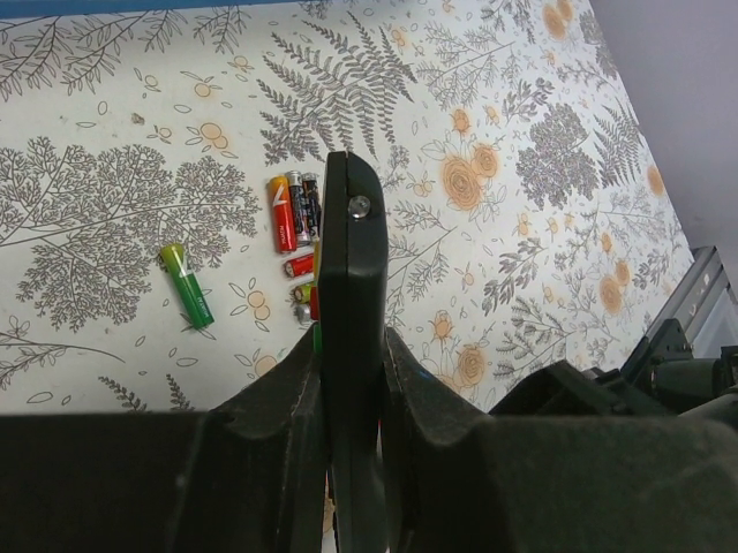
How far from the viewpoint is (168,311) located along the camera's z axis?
0.22 meters

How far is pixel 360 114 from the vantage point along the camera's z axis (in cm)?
31.0

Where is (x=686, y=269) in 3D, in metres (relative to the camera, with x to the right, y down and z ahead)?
(0.422, -0.015, 0.577)

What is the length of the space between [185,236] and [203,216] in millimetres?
15

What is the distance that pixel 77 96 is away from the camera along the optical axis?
0.697 feet

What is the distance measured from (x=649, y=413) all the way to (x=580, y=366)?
241mm

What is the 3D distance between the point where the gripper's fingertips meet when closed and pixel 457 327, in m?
0.19

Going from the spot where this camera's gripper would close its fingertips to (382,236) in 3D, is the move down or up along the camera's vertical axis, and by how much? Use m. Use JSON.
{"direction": "up", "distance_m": 0.026}

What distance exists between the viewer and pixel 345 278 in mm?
80

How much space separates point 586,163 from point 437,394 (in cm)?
47.1

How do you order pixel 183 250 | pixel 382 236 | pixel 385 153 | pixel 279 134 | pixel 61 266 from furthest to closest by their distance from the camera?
pixel 385 153
pixel 279 134
pixel 183 250
pixel 61 266
pixel 382 236

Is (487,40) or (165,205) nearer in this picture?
(165,205)

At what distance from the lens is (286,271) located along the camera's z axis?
0.26 m

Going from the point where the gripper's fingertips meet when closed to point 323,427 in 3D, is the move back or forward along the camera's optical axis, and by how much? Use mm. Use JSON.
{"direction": "back", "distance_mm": 52}

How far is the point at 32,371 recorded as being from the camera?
18.5 cm

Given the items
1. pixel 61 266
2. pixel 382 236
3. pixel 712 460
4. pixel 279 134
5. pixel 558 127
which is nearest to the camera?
pixel 712 460

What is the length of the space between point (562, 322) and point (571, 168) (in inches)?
6.45

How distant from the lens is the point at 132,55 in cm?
23.0

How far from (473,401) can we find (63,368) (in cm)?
25.0

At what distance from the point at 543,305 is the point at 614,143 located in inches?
10.34

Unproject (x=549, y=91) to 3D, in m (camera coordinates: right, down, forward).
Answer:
(0.194, -0.193, 0.458)

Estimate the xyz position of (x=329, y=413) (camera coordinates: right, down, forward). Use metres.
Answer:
(-0.007, 0.029, 0.099)

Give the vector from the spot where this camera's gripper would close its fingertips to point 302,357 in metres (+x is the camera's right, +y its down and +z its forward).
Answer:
(-0.013, 0.001, -0.040)

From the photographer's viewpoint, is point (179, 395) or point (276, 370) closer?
point (276, 370)

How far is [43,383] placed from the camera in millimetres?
186

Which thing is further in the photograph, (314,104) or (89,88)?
(314,104)

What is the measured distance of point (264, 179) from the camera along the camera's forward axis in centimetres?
26.0
